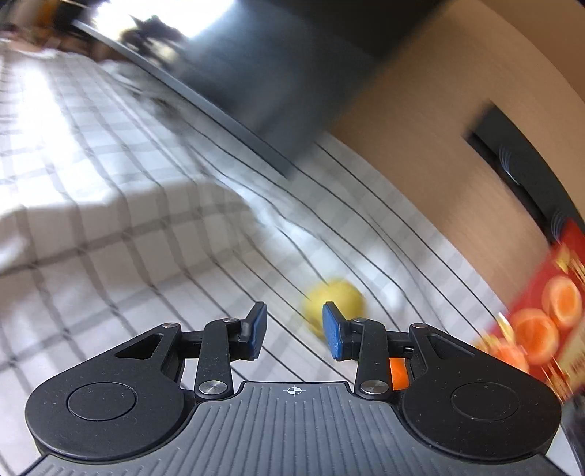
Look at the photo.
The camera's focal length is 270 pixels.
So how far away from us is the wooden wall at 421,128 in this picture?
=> 36.5 cm.
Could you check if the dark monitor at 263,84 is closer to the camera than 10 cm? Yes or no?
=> No.
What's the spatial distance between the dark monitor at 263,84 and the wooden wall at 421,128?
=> 24.7 cm.
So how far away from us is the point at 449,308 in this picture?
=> 39.0 cm.
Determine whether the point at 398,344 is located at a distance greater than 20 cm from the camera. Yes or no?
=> No.
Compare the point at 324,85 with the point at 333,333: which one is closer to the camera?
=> The point at 333,333.
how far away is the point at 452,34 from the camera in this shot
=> 30.6 cm.
